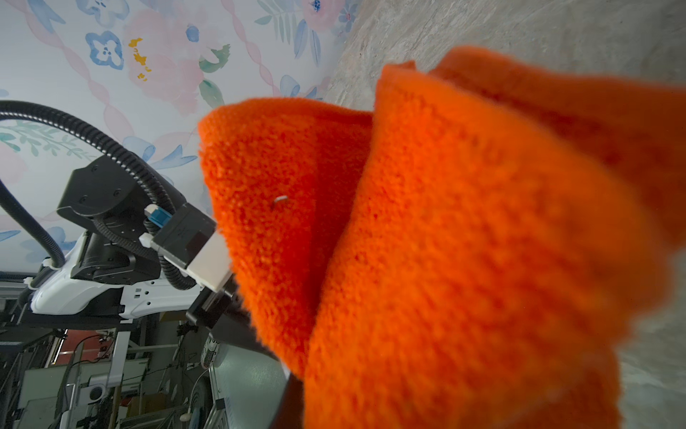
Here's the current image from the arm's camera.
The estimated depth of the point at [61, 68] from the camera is 46.7 centimeters.
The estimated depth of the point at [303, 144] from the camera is 6.8 centimeters.
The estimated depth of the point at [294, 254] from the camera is 6.4 centimeters.
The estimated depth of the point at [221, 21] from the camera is 56.9 centimeters.
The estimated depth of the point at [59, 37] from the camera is 45.1 centimeters.
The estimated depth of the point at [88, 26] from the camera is 46.5 centimeters.
